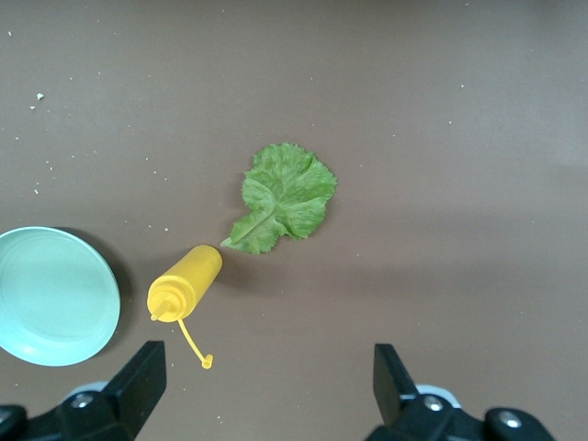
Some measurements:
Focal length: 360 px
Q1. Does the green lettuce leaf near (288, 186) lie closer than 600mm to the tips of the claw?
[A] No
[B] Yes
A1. [B] Yes

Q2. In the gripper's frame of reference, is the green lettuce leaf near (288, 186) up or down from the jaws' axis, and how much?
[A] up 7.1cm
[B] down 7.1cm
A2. [A] up 7.1cm

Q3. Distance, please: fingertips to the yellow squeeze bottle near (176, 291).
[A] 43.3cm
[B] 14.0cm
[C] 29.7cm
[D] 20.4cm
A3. [D] 20.4cm

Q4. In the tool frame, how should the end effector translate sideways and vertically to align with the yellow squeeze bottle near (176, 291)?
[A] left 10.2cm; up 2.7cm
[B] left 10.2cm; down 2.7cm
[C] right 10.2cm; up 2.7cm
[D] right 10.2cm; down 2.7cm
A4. [B] left 10.2cm; down 2.7cm

